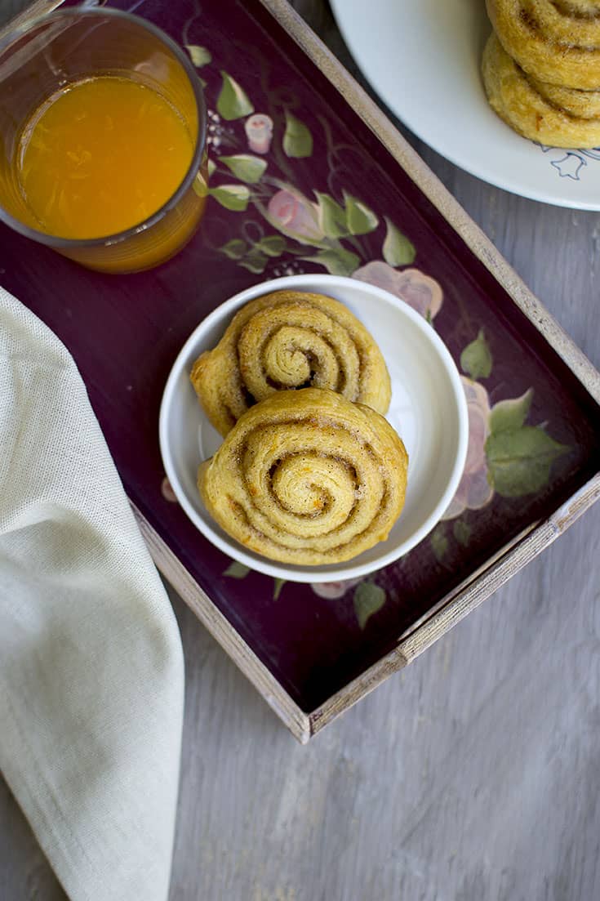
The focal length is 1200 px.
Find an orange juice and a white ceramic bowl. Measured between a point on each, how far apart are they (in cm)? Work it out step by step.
Orange juice: pixel (102, 158), depth ≈ 48.3 cm
White ceramic bowl: pixel (408, 414), depth ≈ 51.5 cm
Offset across the image ≈ 16.2 cm
Depth offset = 51.5 - 48.3 = 3.2 cm
Distance = √(offset across the image² + depth offset²) = √(16.2² + 3.2²) = 16.5 cm
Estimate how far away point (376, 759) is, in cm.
55.0
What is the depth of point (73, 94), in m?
0.491
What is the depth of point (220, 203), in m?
0.522
